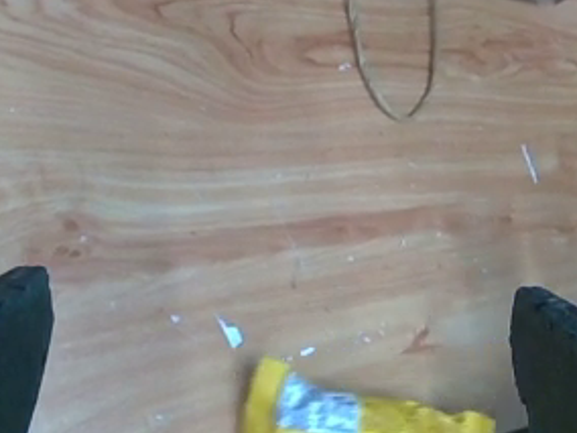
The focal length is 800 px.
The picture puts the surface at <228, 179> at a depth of 362 millimeters.
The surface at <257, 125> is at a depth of 378 millimeters.
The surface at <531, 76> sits 526 millimeters from the camera.
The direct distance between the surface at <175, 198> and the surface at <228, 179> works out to 30 millimeters.
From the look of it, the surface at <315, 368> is 371 millimeters from the camera.
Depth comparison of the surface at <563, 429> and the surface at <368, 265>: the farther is the surface at <368, 265>.
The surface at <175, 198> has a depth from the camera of 343 millimeters.
